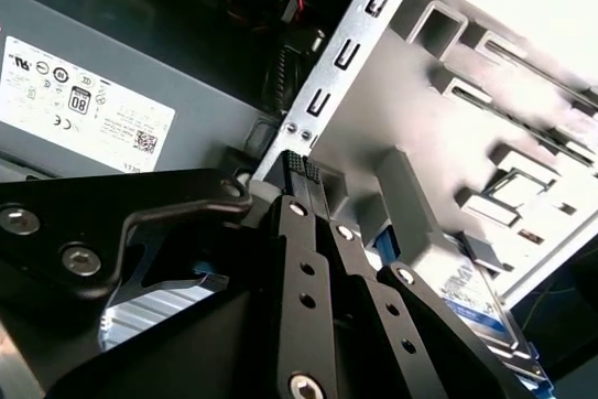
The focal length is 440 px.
Q: Could you tell me how long the white sticker at (x=53, y=99) is in the real world (millimeters)?
A: Around 77 millimeters.
Q: What is the depth value of the grey power supply at (x=99, y=72) (millimeters)?
A: Around 192 millimeters.
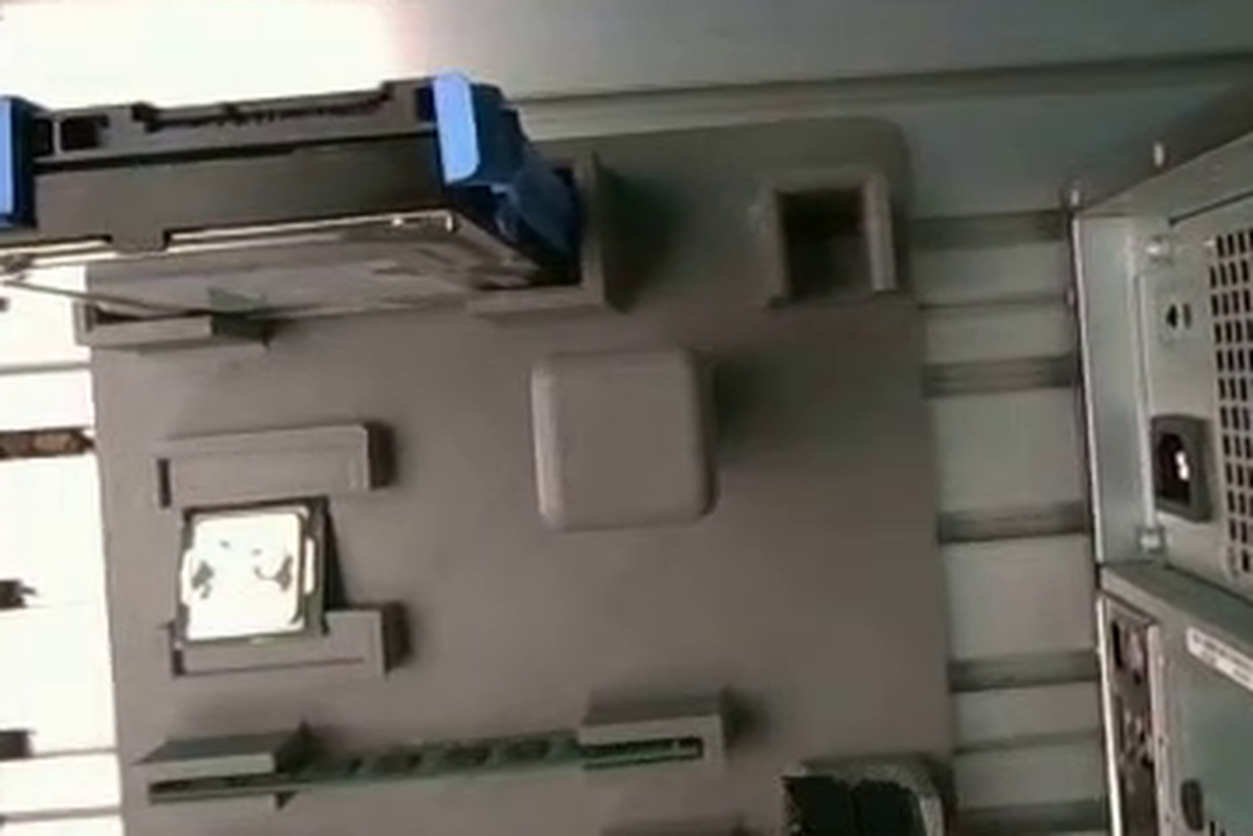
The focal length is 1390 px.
Q: What is the depth value of the processor chip at (x=250, y=578) (millimeters)?
A: Around 352 millimeters.
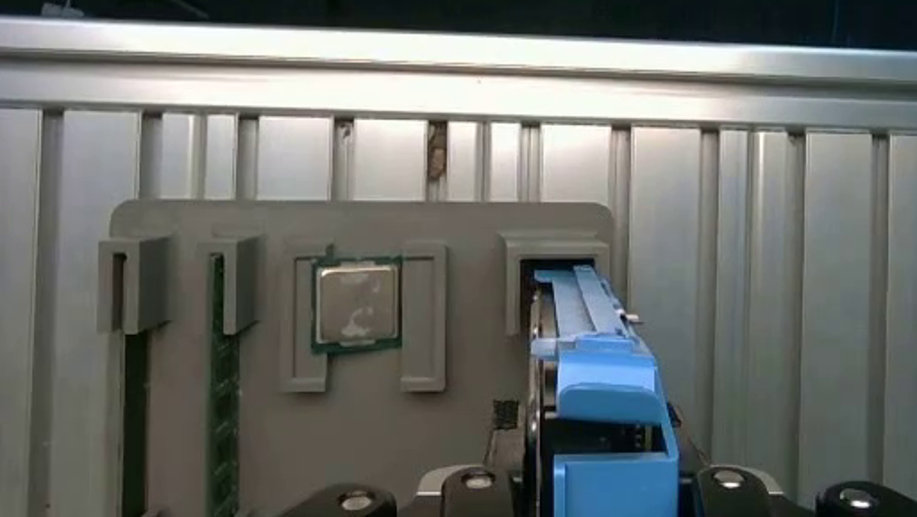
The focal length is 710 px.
Q: What is the depth value of the small square chip at (x=358, y=292) (millimeters)?
A: Around 287 millimeters.
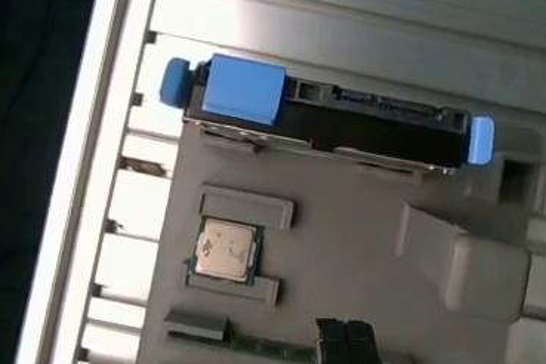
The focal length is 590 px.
Q: What is the depth value of the processor chip at (x=227, y=244) (millimeters)?
A: Around 344 millimeters.
